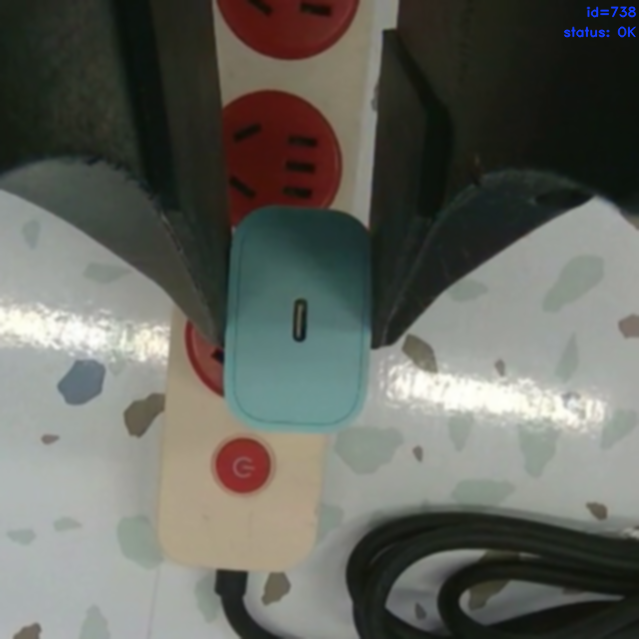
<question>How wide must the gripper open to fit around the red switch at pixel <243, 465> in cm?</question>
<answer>About 1.6 centimeters.</answer>
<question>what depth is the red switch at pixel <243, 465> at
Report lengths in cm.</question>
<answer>About 19.1 centimeters.</answer>
